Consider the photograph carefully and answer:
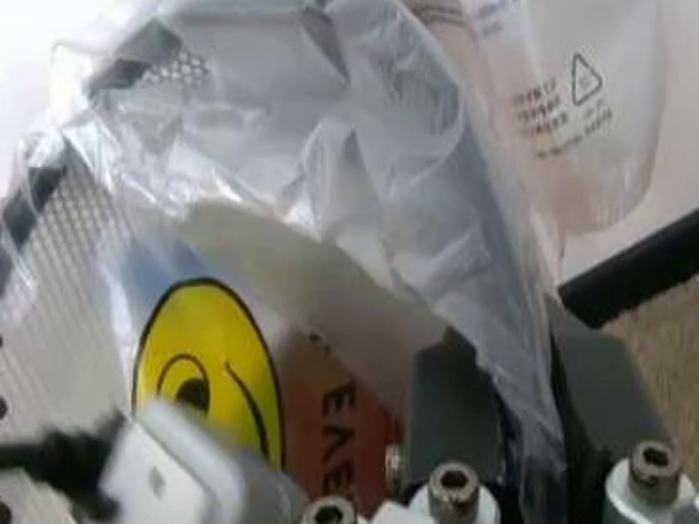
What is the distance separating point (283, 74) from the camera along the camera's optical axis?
0.143m

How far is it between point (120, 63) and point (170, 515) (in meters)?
0.098

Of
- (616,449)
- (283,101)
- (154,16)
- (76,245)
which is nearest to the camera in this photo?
(616,449)

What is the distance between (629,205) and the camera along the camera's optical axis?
0.282m

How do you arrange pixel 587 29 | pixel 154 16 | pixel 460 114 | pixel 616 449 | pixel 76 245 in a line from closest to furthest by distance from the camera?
pixel 616 449, pixel 460 114, pixel 154 16, pixel 76 245, pixel 587 29

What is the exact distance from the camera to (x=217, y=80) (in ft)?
0.514

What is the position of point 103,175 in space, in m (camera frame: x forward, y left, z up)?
(0.196, 0.072, 0.019)

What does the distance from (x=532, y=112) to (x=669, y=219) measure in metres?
0.268

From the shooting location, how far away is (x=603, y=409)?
0.093m

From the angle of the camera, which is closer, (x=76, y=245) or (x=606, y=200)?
(x=76, y=245)

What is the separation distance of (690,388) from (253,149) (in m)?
0.432

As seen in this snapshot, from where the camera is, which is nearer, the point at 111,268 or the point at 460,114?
the point at 460,114

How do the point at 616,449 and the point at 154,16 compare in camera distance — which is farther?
the point at 154,16

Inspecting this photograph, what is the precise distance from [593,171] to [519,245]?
19.0 centimetres

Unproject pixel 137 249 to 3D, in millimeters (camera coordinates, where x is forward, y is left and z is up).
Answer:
(212, 68, 2)

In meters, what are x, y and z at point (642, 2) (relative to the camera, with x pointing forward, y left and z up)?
(0.285, -0.140, 0.093)

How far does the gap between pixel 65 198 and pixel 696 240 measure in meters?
0.463

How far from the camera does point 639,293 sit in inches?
20.10

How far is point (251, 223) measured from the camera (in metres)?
0.148

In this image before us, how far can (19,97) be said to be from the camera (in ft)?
1.543

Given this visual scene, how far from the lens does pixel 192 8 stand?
0.525ft

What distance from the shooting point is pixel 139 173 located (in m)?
0.179

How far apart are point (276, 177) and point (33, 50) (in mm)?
377
